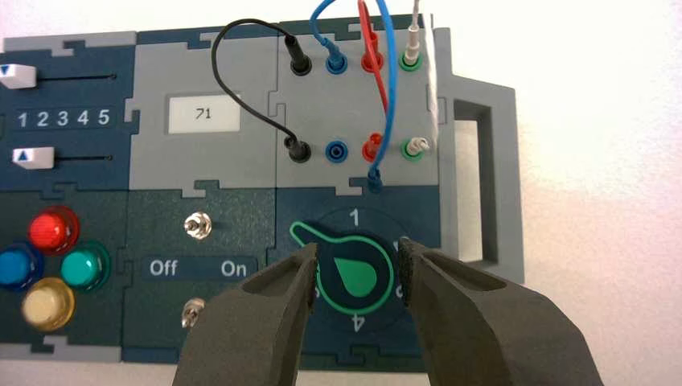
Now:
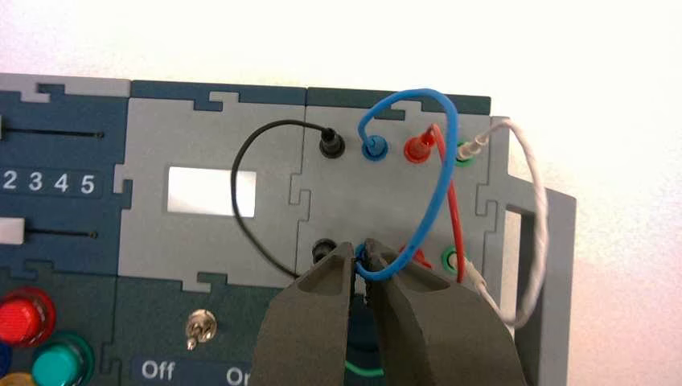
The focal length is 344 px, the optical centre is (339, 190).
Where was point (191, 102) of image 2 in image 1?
[185, 43]
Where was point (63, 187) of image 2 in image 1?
[84, 121]
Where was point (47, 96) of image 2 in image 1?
[71, 50]
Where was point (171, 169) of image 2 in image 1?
[171, 99]
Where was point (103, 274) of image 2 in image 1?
[117, 190]
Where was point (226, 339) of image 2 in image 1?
[220, 236]
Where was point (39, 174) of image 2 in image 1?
[65, 113]
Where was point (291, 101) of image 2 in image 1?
[266, 34]
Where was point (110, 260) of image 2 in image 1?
[123, 177]
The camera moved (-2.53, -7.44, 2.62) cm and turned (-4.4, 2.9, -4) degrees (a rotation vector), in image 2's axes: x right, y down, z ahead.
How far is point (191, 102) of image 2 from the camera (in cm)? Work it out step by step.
Same point in image 1: (185, 43)
Lens distortion: small
Without the rotation = (185, 43) rotated by (4.4, -2.9, 4) degrees = (169, -5)
Parallax in y = -5 - 102 = -107 px
Pixels from centre = -5 - 190 = -195 px
Depth = (focal length * move down - pixels from centre * move ahead) / parallax = (344 * (-7.44) - (-195) * 2.62) / (-107) = (-2559.36 - (-510.9)) / (-107) = -2048.46 / (-107) = 19.1 cm
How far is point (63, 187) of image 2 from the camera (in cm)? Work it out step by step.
Same point in image 1: (84, 121)
Lens distortion: small
Without the rotation = (84, 121) rotated by (4.4, -2.9, 4) degrees = (57, 70)
Parallax in y = 70 - 187 = -117 px
Pixels from centre = 70 - 190 = -120 px
Depth = (focal length * move down - pixels from centre * move ahead) / parallax = (344 * (-7.44) - (-120) * 2.62) / (-117) = (-2559.36 - (-314.4)) / (-117) = -2244.96 / (-117) = 19.2 cm
